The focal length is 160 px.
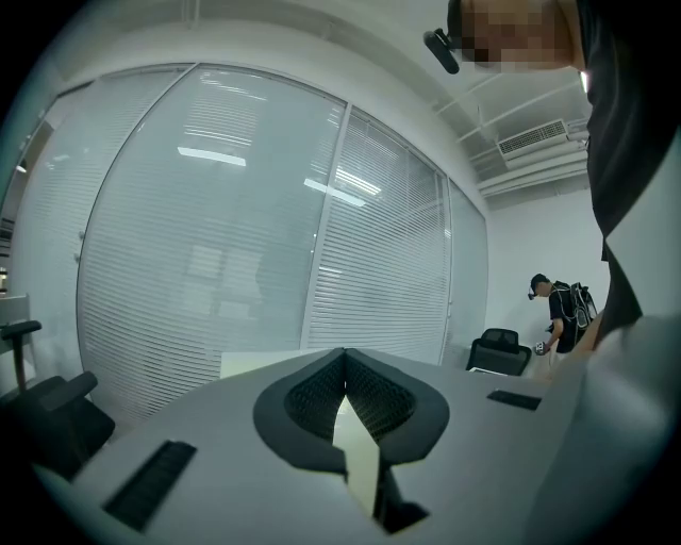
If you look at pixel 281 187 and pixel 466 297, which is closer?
pixel 281 187

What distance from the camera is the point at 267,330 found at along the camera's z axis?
535 millimetres

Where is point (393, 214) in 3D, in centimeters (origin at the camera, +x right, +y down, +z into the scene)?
(28.4, -32.1, 84.3)

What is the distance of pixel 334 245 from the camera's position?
0.672 m

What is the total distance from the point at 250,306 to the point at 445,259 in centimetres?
124.1

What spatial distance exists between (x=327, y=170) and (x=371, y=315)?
2.332 ft

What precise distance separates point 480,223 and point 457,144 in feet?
3.679

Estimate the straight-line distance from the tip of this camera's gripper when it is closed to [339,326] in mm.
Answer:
584

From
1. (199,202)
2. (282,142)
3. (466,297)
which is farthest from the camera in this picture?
(466,297)

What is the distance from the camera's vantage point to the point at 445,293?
41.55 inches

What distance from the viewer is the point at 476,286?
4.440 feet

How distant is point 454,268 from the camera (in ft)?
3.711

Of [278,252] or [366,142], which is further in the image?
[366,142]

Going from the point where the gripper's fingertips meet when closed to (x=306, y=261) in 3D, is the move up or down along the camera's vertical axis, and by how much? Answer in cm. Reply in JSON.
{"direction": "up", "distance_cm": 9.5}

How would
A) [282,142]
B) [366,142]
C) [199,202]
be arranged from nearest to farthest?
[199,202]
[282,142]
[366,142]

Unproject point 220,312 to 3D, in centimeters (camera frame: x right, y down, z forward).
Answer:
(-41.5, 13.8, 46.5)

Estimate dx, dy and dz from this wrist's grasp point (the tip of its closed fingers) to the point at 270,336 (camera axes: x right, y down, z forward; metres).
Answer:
(-0.270, 0.186, 0.429)

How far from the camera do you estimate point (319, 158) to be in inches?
25.65

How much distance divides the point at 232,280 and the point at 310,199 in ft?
1.423

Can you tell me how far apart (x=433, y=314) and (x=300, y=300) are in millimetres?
879

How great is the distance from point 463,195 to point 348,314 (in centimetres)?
174.1

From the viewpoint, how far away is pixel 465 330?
1218 millimetres

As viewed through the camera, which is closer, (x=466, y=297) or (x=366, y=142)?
(x=366, y=142)

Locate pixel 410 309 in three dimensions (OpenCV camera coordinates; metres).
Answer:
(0.390, 0.213, 0.867)

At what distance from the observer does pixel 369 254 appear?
75.1 cm

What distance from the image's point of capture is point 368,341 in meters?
0.729

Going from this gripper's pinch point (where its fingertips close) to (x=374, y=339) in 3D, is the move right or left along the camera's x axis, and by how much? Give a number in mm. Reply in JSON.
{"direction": "right", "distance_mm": 148}
